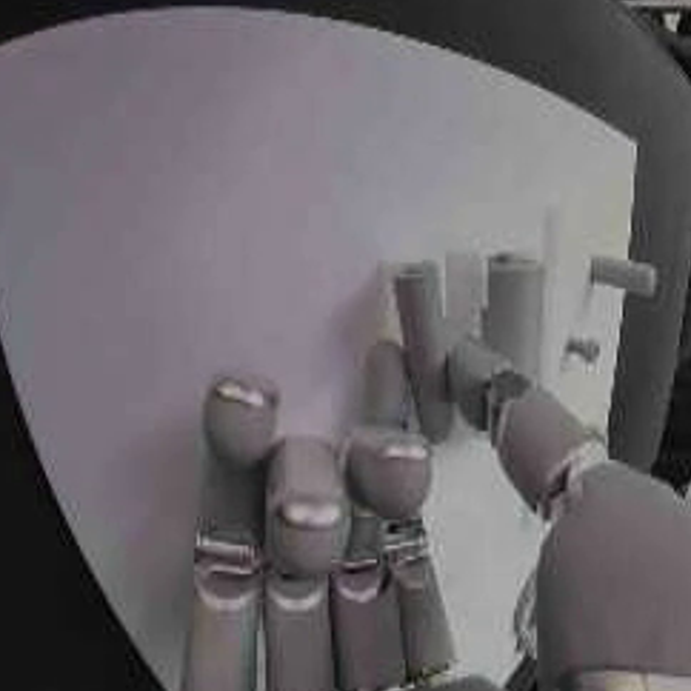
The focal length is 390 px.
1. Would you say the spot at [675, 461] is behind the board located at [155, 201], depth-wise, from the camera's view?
Yes.
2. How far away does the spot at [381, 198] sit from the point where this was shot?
~5.2 inches.
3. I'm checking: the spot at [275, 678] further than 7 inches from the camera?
No.
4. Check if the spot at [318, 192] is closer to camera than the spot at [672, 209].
Yes.
